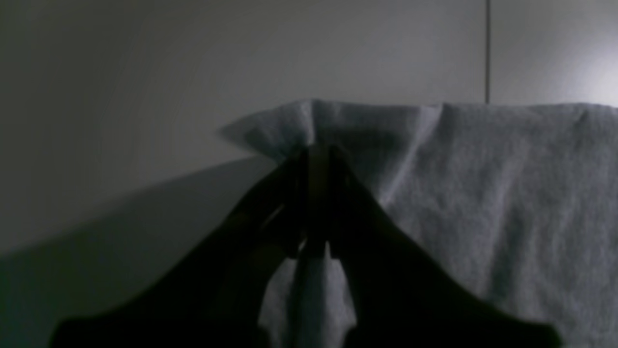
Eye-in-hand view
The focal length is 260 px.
What's the distance to the point at <184, 135> from the camera position?
A: 12.7 centimeters
B: 26.7 centimeters
C: 6.1 centimeters
A: 12.7 centimeters
what depth is the point at <178, 133> at
A: 12.7 centimeters
B: 36.4 centimeters
C: 7.5 centimeters
D: 21.5 centimeters
A: 12.7 centimeters
i need the depth for the point at <147, 128>
A: 12.6 centimeters
B: 24.8 centimeters
C: 6.4 centimeters
A: 12.6 centimeters
What's the depth of the point at <12, 219> in this frame?
A: 6.9 centimeters
B: 12.4 centimeters
B: 12.4 centimeters
What distance separates the point at <131, 197> from the point at <184, 135>?
A: 2.4 centimeters
B: 1.5 centimeters
C: 6.5 centimeters
D: 4.0 centimeters
D: 4.0 centimeters
I want to know how far the point at <147, 128> is from the point at <178, 133>.
1.5 centimeters.
